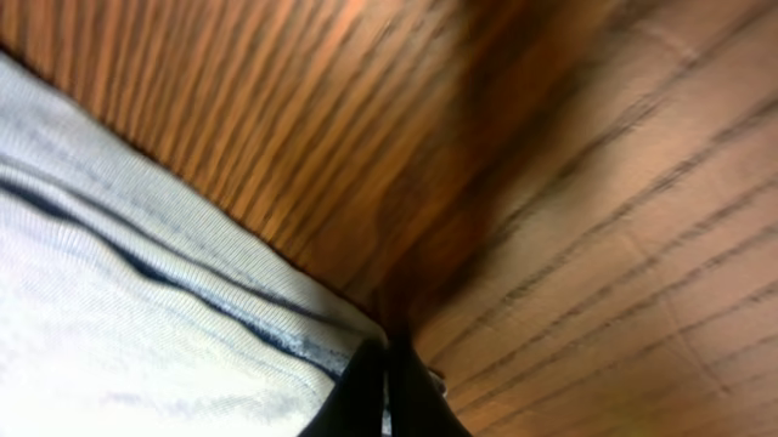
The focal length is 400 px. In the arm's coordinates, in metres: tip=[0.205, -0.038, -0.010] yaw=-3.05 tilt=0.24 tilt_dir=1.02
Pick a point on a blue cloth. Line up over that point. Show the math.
Blue cloth: at (174, 338)
Going straight down, the gripper lands at: (386, 356)
Offset right in the picture ≈ -0.055 m
Offset up in the picture ≈ -0.001 m
Picture right, in the arm's axes = (cos(yaw), sin(yaw)) = (cos(-3.05), sin(-3.05)) = (-0.996, -0.091)
Picture up, in the arm's axes = (-sin(yaw), cos(yaw)) = (0.091, -0.996)
Move = offset right · picture right + offset up · picture up = -0.055 · (-0.996, -0.091) + (-0.001) · (0.091, -0.996) = (0.055, 0.006) m
Target = tip + move = (0.205, -0.038) + (0.055, 0.006) = (0.260, -0.032) m
Length of the move = √(0.055² + 0.006²) = 0.055 m
Lined up to begin with (within 0.02 m)? 0.055 ≥ 0.02, so no
